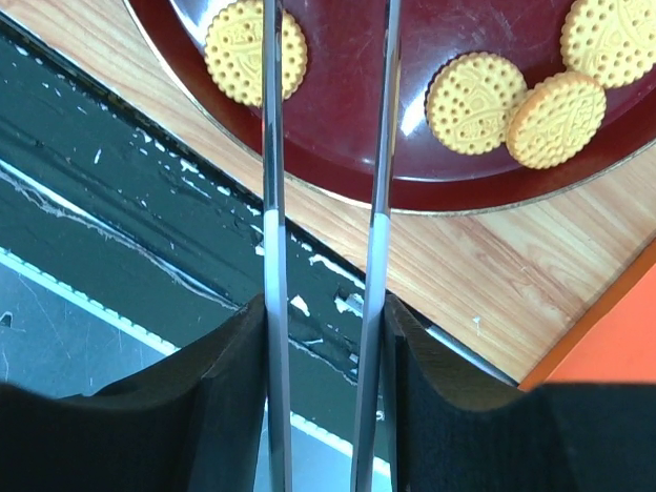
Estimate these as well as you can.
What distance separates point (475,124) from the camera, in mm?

220 mm.

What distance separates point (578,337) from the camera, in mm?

278 mm.

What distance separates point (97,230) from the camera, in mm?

271 mm.

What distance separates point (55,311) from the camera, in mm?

302 mm.

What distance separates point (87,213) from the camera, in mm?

269 mm.

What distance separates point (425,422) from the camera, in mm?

60 mm.

